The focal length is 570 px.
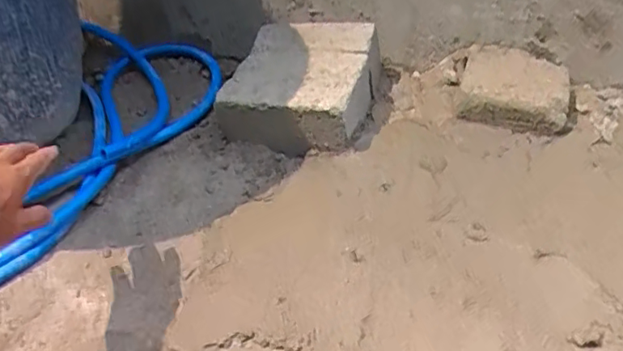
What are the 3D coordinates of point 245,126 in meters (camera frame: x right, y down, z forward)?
(-0.100, -0.074, 0.856)

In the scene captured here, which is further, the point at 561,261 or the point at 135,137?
the point at 135,137

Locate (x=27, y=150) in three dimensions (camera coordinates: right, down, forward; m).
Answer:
(-0.305, -0.027, 0.607)

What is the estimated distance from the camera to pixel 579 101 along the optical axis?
0.859 metres

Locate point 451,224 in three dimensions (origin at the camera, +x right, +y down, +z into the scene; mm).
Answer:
(177, 62, 714)

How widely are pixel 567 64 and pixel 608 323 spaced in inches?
17.22

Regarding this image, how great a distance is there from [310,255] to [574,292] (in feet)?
0.992

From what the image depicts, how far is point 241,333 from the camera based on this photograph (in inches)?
25.04

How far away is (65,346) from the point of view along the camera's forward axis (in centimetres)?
67.2

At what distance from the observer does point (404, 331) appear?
2.008ft

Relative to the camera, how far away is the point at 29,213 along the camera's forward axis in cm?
57.1

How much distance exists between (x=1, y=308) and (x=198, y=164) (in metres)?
0.323

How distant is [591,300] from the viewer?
2.011ft

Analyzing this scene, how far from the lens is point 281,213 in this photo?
767mm

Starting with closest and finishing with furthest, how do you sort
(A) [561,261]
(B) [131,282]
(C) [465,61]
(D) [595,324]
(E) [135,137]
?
(D) [595,324] < (A) [561,261] < (B) [131,282] < (E) [135,137] < (C) [465,61]

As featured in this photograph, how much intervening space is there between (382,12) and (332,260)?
45.7 centimetres

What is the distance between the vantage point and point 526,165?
0.785 metres

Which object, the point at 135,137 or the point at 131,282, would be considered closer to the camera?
the point at 131,282

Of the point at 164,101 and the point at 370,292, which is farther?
the point at 164,101

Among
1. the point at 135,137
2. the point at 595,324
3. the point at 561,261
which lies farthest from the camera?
the point at 135,137

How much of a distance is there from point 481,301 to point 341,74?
37.7 centimetres

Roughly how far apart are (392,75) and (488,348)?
1.740ft

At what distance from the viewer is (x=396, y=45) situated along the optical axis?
94.7 cm
